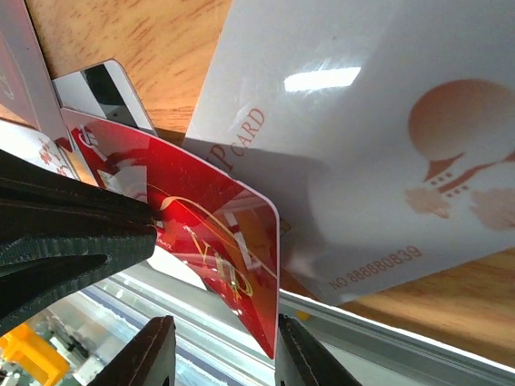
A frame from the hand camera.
With only the camera's flash lighting them and equally reflective surfaces, which should I tell someone will look dimmer, the red card at (219,226) or the white credit card at (361,106)?
1: the red card 2: the white credit card
1: the red card
Sweeping a sheet leftward across the whole view, which ends up covered last: the red card at (219,226) or the white credit card at (361,106)?
1: the red card 2: the white credit card
1: the red card
Which direction should the white credit card at (361,106) be nudged, right or left, to bring it sideways toward the red card at (219,226) in the picture?
1: right 2: left
2: left
First claim: the red card at (219,226) is not nearer the camera than the white credit card at (361,106). Second claim: the white credit card at (361,106) is not nearer the camera than the red card at (219,226). Which is mistaken, the first claim or the second claim?
1: the second claim 2: the first claim
1: the second claim
